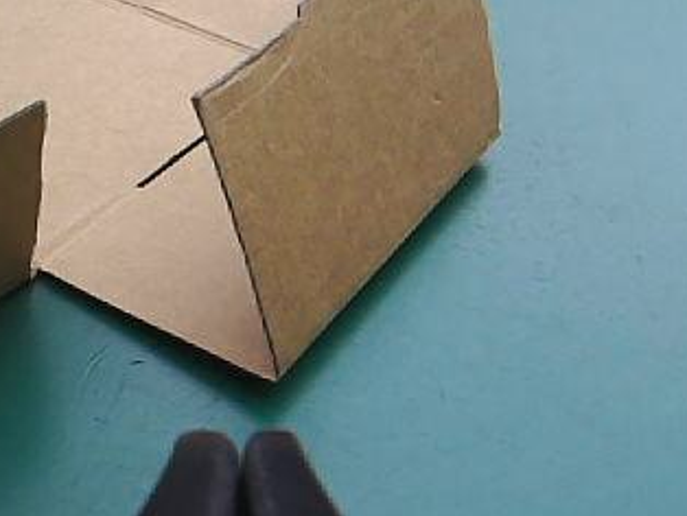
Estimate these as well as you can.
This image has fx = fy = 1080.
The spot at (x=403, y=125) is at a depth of 39.5 centimeters.
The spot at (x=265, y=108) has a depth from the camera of 32.6 centimeters.
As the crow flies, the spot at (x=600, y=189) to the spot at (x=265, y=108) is 19.0 centimeters.
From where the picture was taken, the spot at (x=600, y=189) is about 46.4 centimeters away.
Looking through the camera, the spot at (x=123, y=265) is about 38.7 centimeters away.
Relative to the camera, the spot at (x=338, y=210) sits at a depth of 36.5 centimeters.
